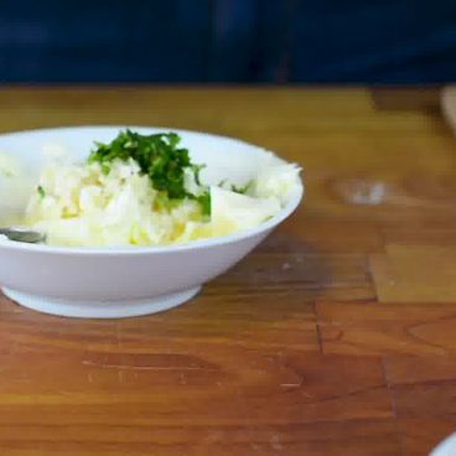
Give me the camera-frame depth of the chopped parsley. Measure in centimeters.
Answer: I'd say 80.1 cm.
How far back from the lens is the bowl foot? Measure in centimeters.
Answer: 79.8 cm.
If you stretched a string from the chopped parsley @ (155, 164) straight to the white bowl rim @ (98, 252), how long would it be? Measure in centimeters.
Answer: Around 7.5 cm.
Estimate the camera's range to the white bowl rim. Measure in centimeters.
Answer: It's 74.2 cm away.
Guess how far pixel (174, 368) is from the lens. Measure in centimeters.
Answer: Roughly 76.4 cm.
